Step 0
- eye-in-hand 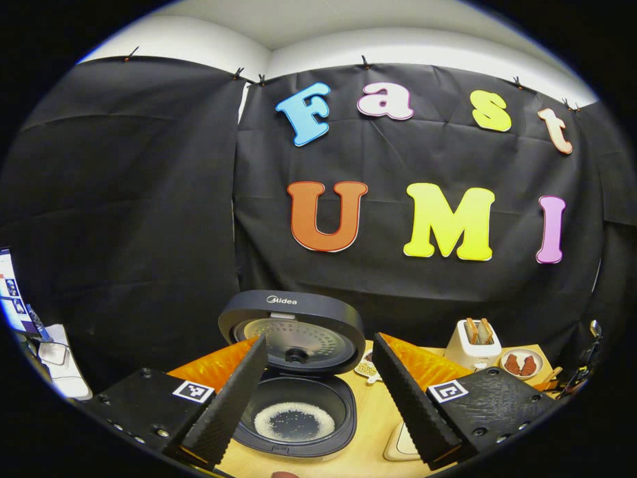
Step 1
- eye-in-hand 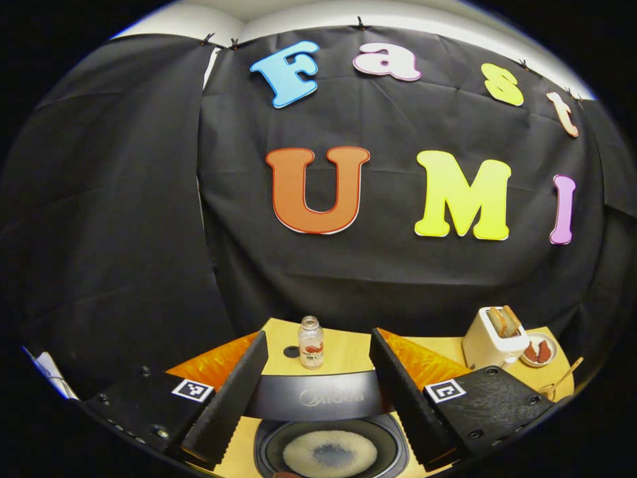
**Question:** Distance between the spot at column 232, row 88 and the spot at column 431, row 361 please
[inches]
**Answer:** about 39.5 in

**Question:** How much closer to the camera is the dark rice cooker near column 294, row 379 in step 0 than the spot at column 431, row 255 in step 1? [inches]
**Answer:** 11.7 in

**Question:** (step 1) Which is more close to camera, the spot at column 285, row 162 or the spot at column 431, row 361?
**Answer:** the spot at column 431, row 361

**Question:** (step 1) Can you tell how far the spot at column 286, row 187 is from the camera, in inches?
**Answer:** about 27.2 in

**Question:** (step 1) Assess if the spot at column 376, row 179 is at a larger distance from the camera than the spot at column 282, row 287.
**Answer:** no

